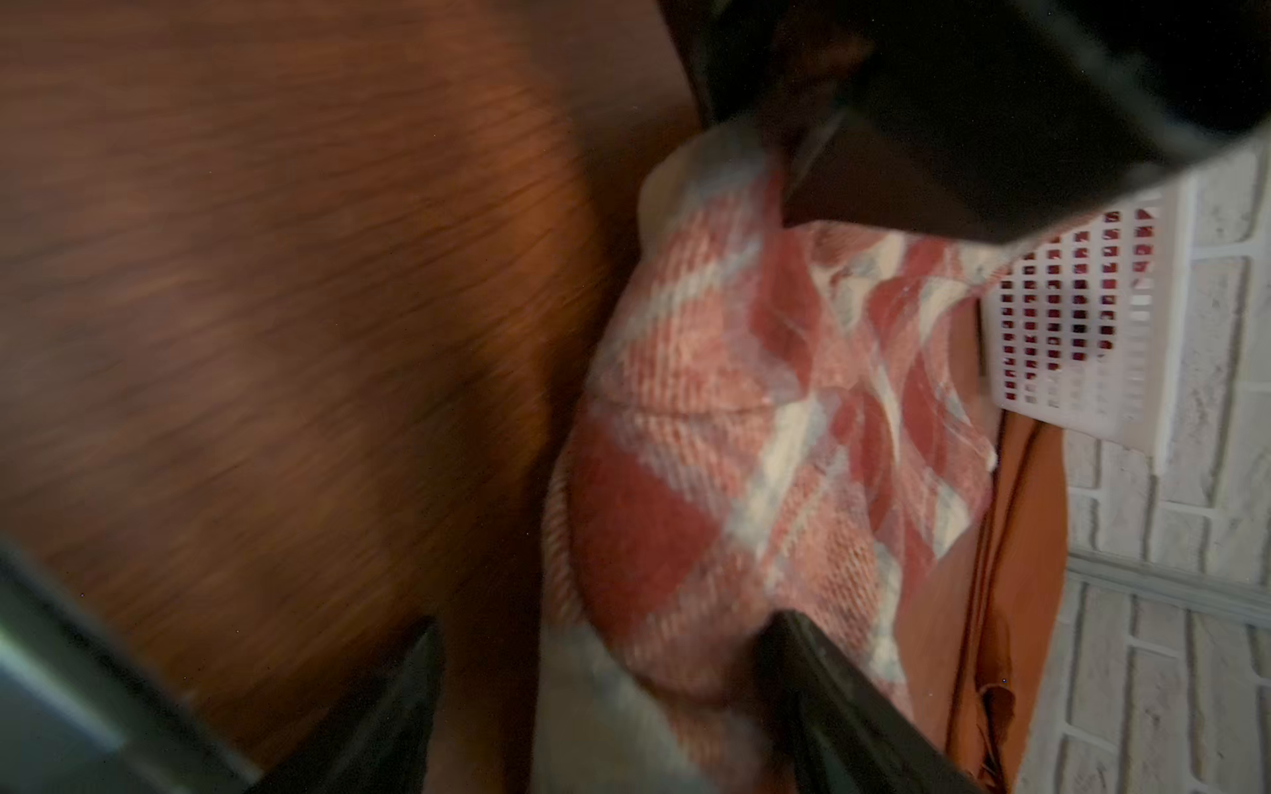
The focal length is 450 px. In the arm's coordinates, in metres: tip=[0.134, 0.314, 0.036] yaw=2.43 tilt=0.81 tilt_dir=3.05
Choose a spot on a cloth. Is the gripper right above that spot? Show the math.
Cloth: pixel (774, 472)
Where the gripper would land: (624, 647)
Gap right in the image: about 0.020 m
Gap up in the image: about 0.037 m
Image right, in the arm's axes = (cos(yaw), sin(yaw)) = (cos(2.43), sin(2.43)) = (-0.757, 0.653)
Image up, in the arm's axes = (-sin(yaw), cos(yaw)) = (-0.653, -0.757)
Move = gap right * image right + gap up * image up = 0.020 * (-0.757, 0.653) + 0.037 * (-0.653, -0.757) = (-0.039, -0.015) m
New position = tip + move = (0.134, 0.314) + (-0.039, -0.015) = (0.095, 0.299) m
Distance to move = sqrt((-0.039)^2 + (-0.015)^2) = 0.042 m
Lined up (within 0.02 m)? 0.042 >= 0.02, so no
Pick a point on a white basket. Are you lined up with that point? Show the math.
White basket: pixel (1083, 312)
Where the gripper would land: (624, 647)
Gap right in the image: about 0.427 m
Gap up in the image: about 0.107 m
Image right, in the arm's axes = (cos(yaw), sin(yaw)) = (cos(2.43), sin(2.43)) = (-0.757, 0.653)
Image up, in the arm's axes = (-sin(yaw), cos(yaw)) = (-0.653, -0.757)
Move = gap right * image right + gap up * image up = 0.427 * (-0.757, 0.653) + 0.107 * (-0.653, -0.757) = (-0.393, 0.198) m
New position = tip + move = (0.134, 0.314) + (-0.393, 0.198) = (-0.259, 0.512) m
Distance to move = sqrt((-0.393)^2 + 0.198^2) = 0.440 m
Lined up (within 0.02 m)? 0.440 >= 0.02, so no
